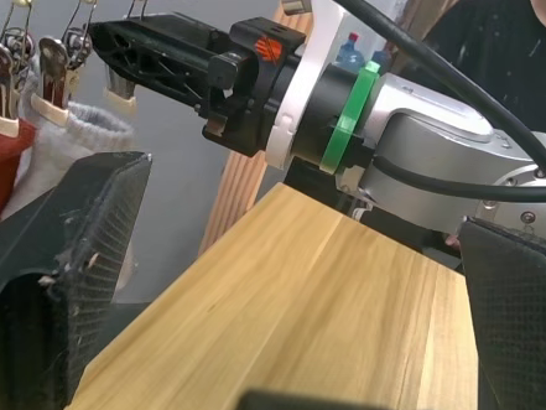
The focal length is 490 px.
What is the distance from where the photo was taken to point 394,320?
0.457m

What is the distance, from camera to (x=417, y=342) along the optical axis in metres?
0.437

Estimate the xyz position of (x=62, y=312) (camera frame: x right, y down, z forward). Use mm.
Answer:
(-26, 14, 62)

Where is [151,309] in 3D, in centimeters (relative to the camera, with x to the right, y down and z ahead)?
(-10.4, 8.9, 42.4)

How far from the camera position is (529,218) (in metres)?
0.194

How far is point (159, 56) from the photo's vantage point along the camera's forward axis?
0.193 meters

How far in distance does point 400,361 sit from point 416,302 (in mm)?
81

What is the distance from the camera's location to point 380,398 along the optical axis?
384 millimetres

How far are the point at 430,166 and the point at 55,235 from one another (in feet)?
0.542

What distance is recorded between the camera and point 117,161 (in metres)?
0.087

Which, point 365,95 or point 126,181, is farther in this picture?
point 365,95

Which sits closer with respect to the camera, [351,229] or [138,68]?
[138,68]

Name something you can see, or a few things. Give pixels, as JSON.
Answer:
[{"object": "light grey sock", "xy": [86, 139]}]

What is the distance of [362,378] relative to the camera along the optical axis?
1.306ft

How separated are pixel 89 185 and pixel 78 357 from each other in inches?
1.00

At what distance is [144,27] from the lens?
0.196 metres

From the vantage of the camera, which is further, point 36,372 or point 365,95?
point 365,95

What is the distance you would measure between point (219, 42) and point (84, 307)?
159 millimetres
